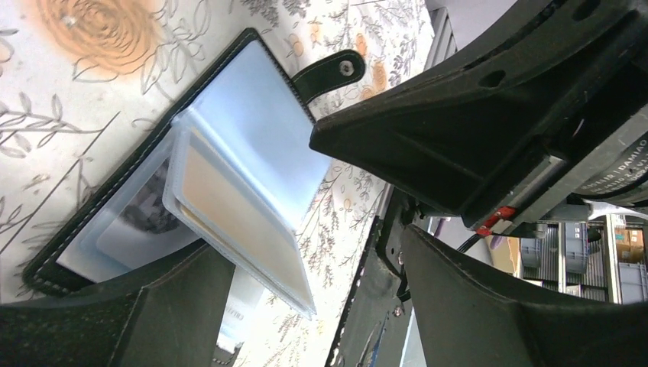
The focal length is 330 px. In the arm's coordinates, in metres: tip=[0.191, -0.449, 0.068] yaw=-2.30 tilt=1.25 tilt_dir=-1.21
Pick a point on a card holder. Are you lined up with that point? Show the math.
Card holder: at (48, 277)
Going straight down, the gripper lands at: (272, 228)
Offset right in the picture ~ -0.084 m
Offset up in the picture ~ -0.016 m
Picture right, in the arm's axes = (cos(yaw), sin(yaw)) = (cos(-2.30), sin(-2.30)) = (-0.666, -0.746)
Picture up, in the arm's axes = (-sin(yaw), cos(yaw)) = (0.746, -0.666)
Move = offset right * picture right + offset up * picture up = -0.084 * (-0.666, -0.746) + (-0.016) * (0.746, -0.666) = (0.044, 0.073) m
New position = tip + move = (0.191, -0.449) + (0.044, 0.073) = (0.235, -0.376) m
Distance to move = sqrt(0.044**2 + 0.073**2) = 0.085 m
Lined up (within 0.02 m)? 0.085 >= 0.02, so no
